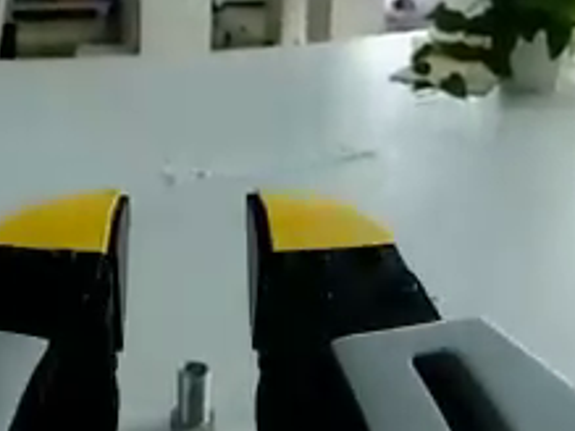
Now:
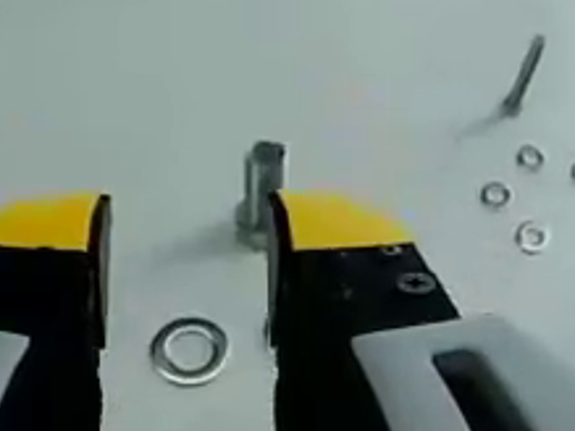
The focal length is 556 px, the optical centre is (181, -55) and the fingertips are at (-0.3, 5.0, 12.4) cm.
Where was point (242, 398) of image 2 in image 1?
out of view
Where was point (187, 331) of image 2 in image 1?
out of view
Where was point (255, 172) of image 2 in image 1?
[186, 383]
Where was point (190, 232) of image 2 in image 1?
[131, 425]
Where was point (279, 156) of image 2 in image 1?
[204, 372]
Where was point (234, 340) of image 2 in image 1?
out of view
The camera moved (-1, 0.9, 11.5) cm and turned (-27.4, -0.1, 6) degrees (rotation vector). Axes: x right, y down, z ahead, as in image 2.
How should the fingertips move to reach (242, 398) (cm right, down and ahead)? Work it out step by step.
In image 1: out of view, so can't triangulate
Estimated depth ≈ 18.9 cm
Right of the camera ≈ 2.8 cm
Down from the camera ≈ 20.5 cm
From the fingertips = (right, down, depth) − fingertips = (2.8, 20.5, 18.9) − (-0.3, 5.0, 12.4) = (3.1, 15.5, 6.5) cm
Between the fingers? no
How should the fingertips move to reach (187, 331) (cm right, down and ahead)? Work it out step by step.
In image 1: out of view, so can't triangulate
Estimated depth ≈ 22.2 cm
Right of the camera ≈ 0.3 cm
Down from the camera ≈ 18.7 cm
From the fingertips = (right, down, depth) − fingertips = (0.3, 18.7, 22.2) − (-0.3, 5.0, 12.4) = (0.6, 13.7, 9.8) cm
Between the fingers? no
